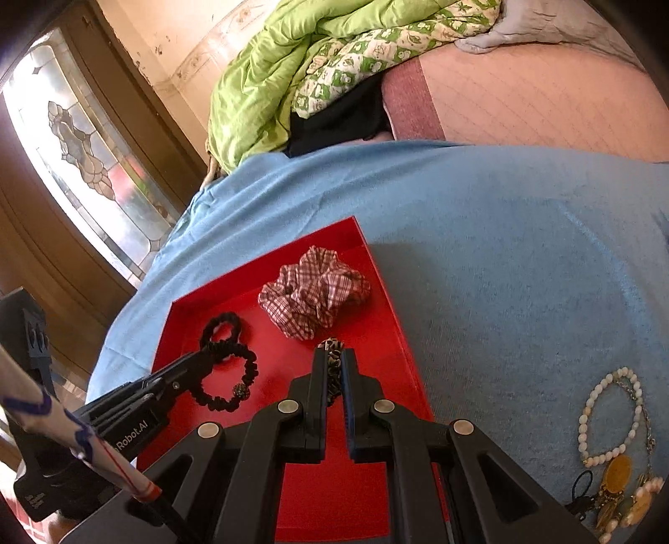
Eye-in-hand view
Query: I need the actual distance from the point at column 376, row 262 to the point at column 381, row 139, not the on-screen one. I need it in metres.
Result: 0.362
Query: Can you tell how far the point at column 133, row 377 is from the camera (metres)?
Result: 0.268
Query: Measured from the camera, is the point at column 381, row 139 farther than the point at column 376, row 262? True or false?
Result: True
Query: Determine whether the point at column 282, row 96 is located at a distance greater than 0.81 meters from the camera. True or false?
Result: False
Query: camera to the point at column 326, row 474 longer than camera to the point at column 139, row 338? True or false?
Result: False
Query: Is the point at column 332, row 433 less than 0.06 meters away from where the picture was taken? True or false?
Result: False
